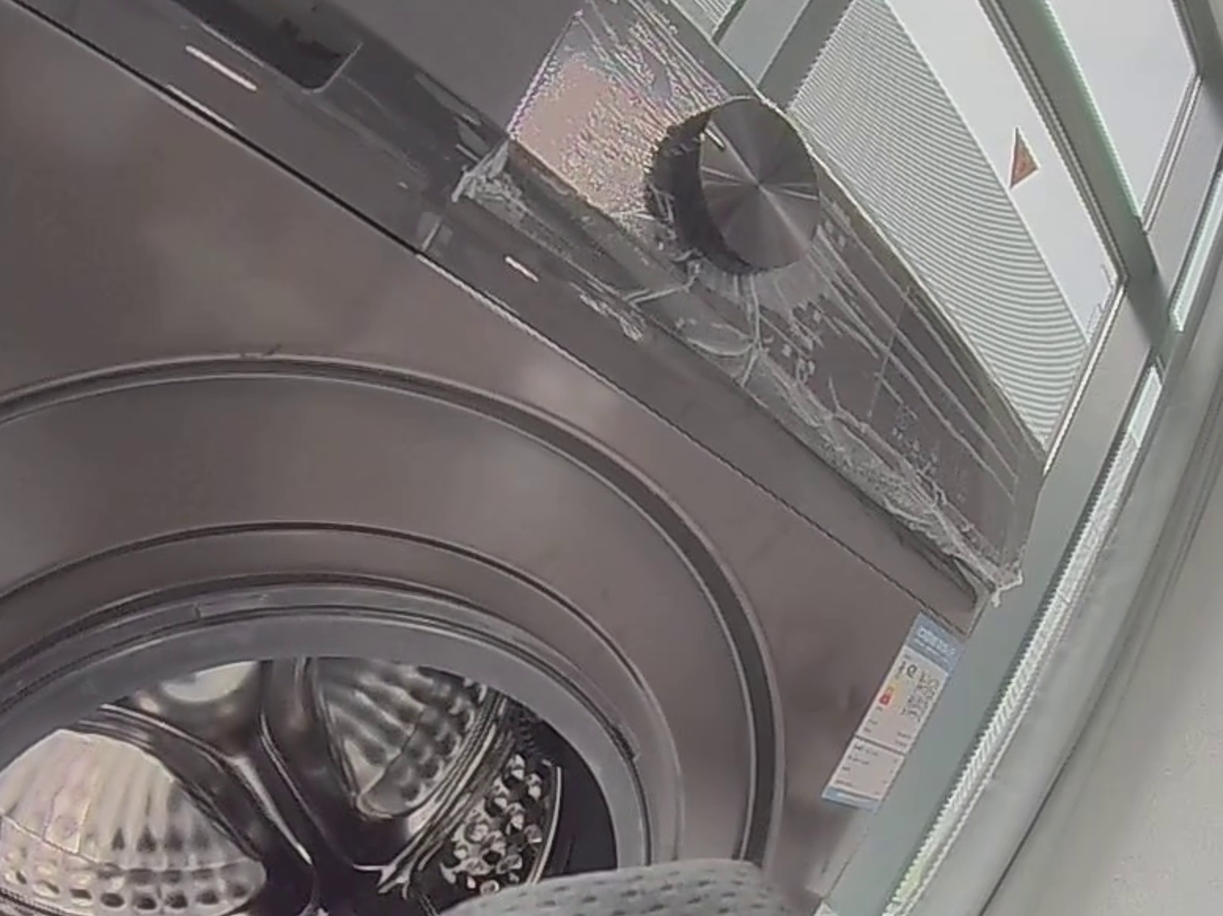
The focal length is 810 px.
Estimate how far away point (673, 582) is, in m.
0.314
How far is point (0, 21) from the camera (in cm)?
13.4
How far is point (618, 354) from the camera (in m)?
0.261
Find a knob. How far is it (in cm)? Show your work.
Location: (736, 183)
Edge pixels: (701, 111), (773, 270)
Size in pixels = sqrt((773 - 701)^2 + (270 - 111)^2) = 175 px
Actual size ≈ 5.7 cm
Distance from the camera = focal length * actual size / size in pixels = 810 * 5.7 / 175 = 26.4 cm
